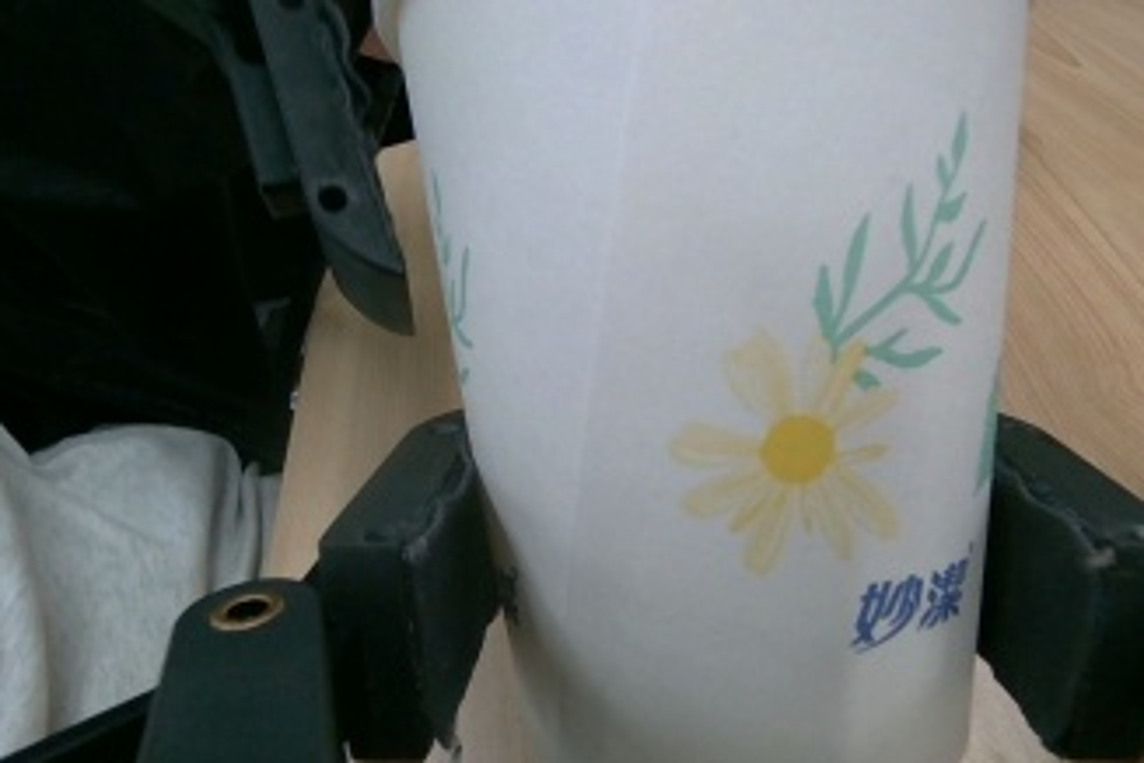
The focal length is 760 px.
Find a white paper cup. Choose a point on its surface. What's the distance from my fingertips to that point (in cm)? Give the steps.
Where the fingertips would meet: pixel (716, 464), depth ≈ 11.2 cm
White paper cup: pixel (722, 166), depth ≈ 5.9 cm
Forward = object depth − fingertip depth = 5.9 − 11.2 = -5.3 cm
Right of the fingertips ≈ -0.4 cm
Down from the fingertips ≈ -2.6 cm
Total distance = √(forward² + right² + down²) = √((-5.3)² + (-0.4)² + (-2.6)²) = 5.9 cm
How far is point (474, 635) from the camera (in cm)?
8.1
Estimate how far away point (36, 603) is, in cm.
22.1
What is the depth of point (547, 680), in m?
0.082
